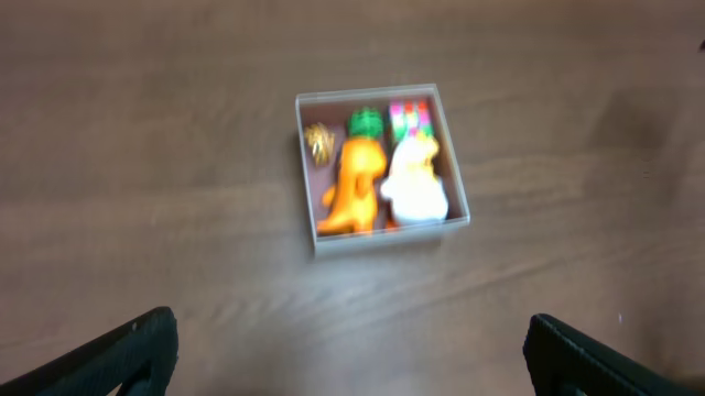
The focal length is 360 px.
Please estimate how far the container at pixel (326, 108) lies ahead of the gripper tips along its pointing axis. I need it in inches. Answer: The container at pixel (326, 108): 16.5 in.
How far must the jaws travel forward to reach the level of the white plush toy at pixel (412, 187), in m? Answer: Something like 0.342 m.
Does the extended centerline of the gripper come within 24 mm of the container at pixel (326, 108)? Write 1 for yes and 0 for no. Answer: 0
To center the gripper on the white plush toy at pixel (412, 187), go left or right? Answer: Pretty sure it's right.
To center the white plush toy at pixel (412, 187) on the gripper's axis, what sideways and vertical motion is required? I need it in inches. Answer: You'd move 2.9 in right and 4.5 in down.
